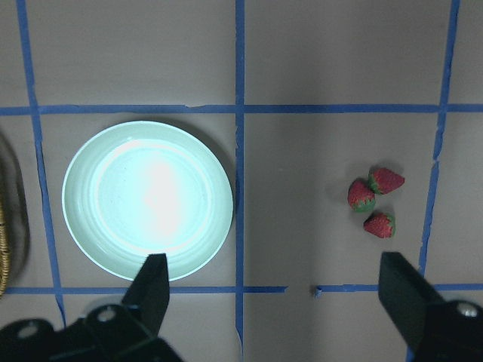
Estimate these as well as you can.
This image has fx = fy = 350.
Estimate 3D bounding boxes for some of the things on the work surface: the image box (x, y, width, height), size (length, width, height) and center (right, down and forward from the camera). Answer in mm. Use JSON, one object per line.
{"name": "red strawberry", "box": [369, 167, 36, 28], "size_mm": [37, 27, 29], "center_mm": [167, -4, 415]}
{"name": "red strawberry", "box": [347, 179, 28, 33], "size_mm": [31, 27, 31], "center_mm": [140, 16, 419]}
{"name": "red strawberry", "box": [364, 213, 31, 25], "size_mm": [35, 24, 30], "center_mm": [169, 52, 428]}

